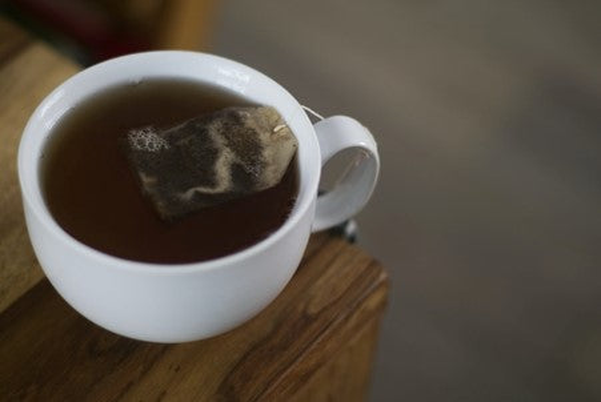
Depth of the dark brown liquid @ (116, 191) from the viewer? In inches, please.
Estimated at 19.4 inches.
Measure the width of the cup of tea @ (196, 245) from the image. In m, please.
It measures about 0.120 meters.
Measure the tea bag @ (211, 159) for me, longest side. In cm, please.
About 5.9 centimeters, I think.
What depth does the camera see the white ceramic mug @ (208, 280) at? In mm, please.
It's 457 millimeters away.
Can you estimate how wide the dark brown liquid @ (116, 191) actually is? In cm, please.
Roughly 8.5 centimeters.
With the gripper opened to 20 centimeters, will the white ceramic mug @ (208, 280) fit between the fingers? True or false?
true
